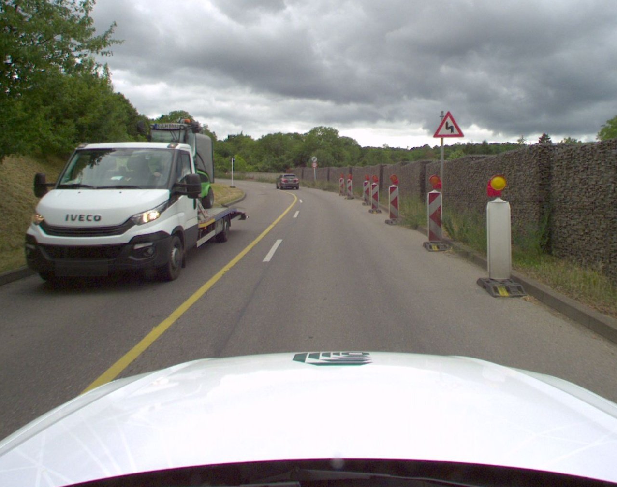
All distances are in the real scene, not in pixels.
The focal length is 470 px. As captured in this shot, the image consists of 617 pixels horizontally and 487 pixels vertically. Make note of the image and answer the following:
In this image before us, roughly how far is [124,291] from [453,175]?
32.0ft

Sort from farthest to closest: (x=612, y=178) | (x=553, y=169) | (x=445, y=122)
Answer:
(x=445, y=122) > (x=553, y=169) > (x=612, y=178)

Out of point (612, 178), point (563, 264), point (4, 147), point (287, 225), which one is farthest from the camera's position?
point (287, 225)

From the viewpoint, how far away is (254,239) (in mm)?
11758

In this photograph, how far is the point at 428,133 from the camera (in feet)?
41.7

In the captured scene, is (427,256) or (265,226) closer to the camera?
(427,256)

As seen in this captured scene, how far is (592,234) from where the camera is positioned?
6.82 meters

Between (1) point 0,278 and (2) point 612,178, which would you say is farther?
(1) point 0,278

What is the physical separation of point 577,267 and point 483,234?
1.72m

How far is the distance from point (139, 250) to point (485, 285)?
5.01 meters

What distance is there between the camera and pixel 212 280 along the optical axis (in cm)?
725

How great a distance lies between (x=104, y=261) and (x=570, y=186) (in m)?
7.30

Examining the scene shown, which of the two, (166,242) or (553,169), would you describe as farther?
(553,169)

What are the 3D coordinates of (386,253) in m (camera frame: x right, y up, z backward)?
(1.56, -0.18, -9.37)

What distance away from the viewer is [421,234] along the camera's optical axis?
12260mm

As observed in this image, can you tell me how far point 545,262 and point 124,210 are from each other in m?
6.56

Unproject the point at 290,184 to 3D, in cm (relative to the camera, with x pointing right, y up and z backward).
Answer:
(-156, 552, -4371)

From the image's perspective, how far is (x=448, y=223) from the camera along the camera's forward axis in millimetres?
11833

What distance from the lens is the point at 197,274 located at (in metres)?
7.78

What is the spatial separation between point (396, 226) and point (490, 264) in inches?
303

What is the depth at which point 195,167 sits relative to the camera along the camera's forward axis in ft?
28.7

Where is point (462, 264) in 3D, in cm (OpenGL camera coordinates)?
(269, -33, -816)

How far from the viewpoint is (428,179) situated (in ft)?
57.2
